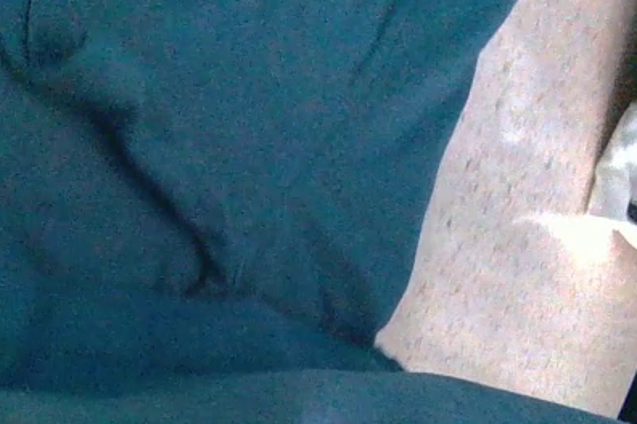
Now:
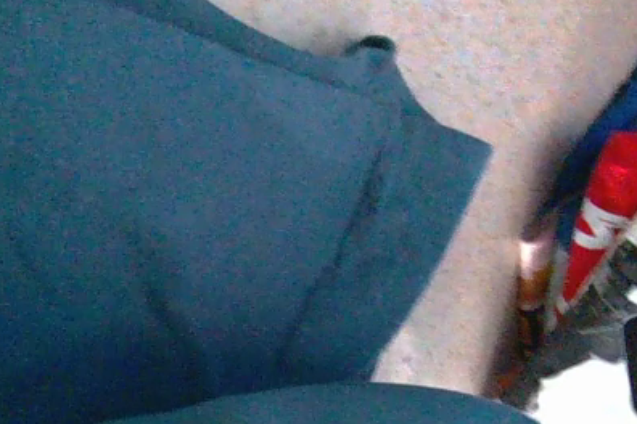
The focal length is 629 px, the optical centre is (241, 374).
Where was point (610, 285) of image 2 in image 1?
out of view
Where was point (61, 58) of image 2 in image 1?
out of view
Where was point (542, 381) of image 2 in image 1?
out of view
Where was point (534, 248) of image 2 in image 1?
out of view
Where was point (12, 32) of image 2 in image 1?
out of view
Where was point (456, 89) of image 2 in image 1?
out of view
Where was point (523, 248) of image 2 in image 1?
out of view
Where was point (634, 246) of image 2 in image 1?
out of view
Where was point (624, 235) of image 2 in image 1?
out of view
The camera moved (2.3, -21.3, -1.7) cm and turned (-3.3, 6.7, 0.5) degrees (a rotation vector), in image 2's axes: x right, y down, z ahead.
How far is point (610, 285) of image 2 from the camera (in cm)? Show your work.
Match in image 1: out of view, so can't triangulate
Depth by eye ≈ 34.1 cm
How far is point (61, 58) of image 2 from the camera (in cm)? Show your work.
Match in image 1: out of view, so can't triangulate
Depth by eye ≈ 15.0 cm
